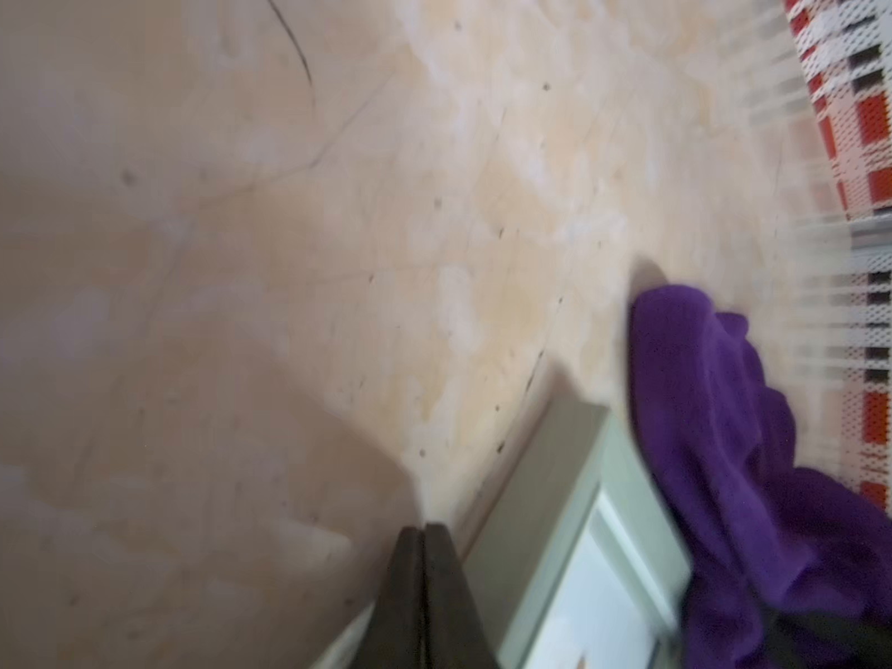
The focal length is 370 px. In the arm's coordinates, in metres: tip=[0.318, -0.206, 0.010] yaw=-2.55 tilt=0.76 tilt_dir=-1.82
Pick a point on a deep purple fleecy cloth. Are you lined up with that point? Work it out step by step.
Deep purple fleecy cloth: at (790, 542)
Going straight down, the gripper lands at: (412, 539)
Gap right in the picture ≈ 0.136 m
Gap up in the picture ≈ -0.022 m
Picture right, in the arm's axes = (cos(yaw), sin(yaw)) = (cos(-2.55), sin(-2.55)) = (-0.830, -0.558)
Picture up, in the arm's axes = (-sin(yaw), cos(yaw)) = (0.558, -0.830)
Move = gap right · picture right + gap up · picture up = 0.136 · (-0.830, -0.558) + (-0.022) · (0.558, -0.830) = (-0.125, -0.058) m
Target = tip + move = (0.318, -0.206) + (-0.125, -0.058) = (0.193, -0.264) m
Length of the move = √((-0.125)² + (-0.058)²) = 0.138 m
Lined up (within 0.02 m)? 0.138 ≥ 0.02, so no
